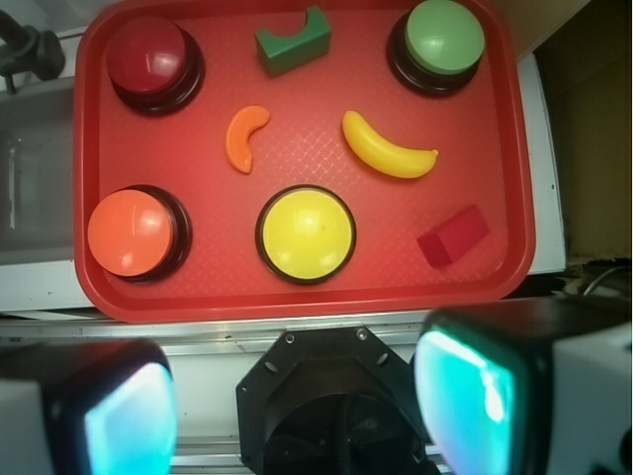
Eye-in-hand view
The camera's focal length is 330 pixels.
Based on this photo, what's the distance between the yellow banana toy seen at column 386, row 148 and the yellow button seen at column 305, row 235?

roughly 106 millimetres

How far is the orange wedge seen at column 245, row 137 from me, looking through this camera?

roughly 300 millimetres

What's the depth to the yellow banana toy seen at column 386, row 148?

roughly 287 millimetres

